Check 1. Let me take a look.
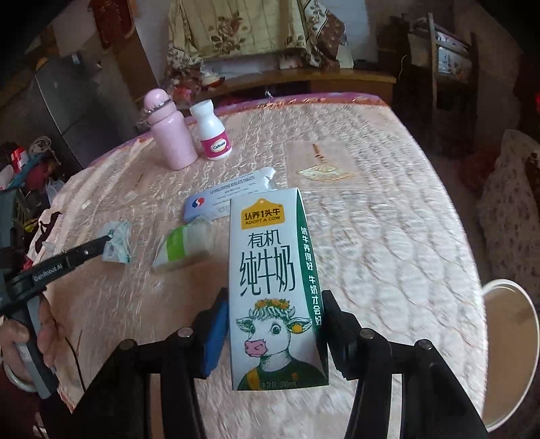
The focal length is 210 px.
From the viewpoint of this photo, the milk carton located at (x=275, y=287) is 0.101m away.
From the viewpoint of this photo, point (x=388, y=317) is 0.145m away.
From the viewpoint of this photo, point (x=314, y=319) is 0.091m away.
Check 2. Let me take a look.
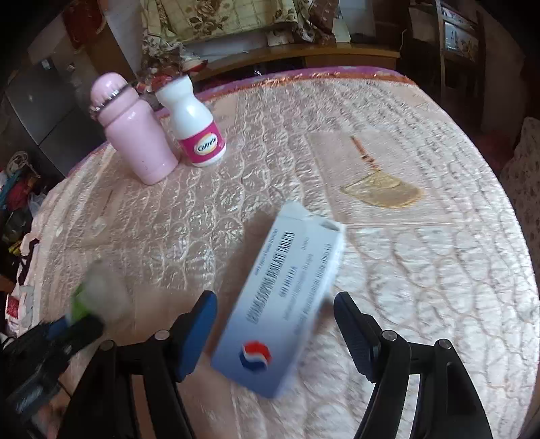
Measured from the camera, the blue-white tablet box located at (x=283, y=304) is 0.111m away.
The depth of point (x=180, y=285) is 0.154m.
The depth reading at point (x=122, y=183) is 0.279m.
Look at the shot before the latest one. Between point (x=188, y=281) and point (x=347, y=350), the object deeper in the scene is point (x=188, y=281).
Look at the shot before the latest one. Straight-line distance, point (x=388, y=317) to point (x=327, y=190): 0.163m.
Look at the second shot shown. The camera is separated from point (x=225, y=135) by 0.256m.
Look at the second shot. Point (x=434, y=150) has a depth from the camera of 0.168m.
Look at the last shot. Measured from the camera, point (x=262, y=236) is 0.160m away.
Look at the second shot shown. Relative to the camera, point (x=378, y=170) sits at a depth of 0.169m.
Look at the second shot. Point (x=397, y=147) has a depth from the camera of 0.180m.
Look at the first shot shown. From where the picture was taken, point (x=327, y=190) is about 0.246m away.
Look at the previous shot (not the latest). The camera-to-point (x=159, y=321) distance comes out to 0.182m.
